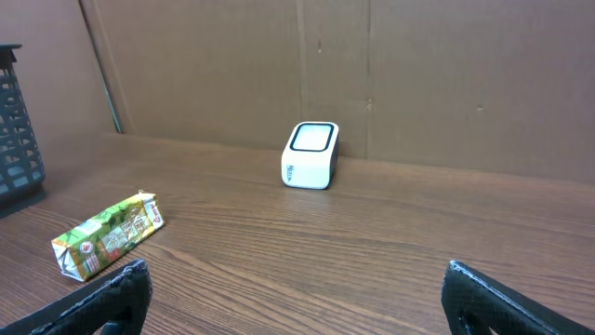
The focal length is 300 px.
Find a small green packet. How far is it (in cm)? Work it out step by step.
Pixel: (89, 247)
Endpoints: (97, 215), (121, 256)
Span in the image = sqrt((121 - 97)^2 + (256 - 215)^2) = 48 px
Real span: about 6.3 cm
Distance = focal length * real span / span in the image = 300 * 6.3 / 48 = 39.4 cm
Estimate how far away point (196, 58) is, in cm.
77.1
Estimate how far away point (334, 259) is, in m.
0.373
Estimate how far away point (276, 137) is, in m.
0.744
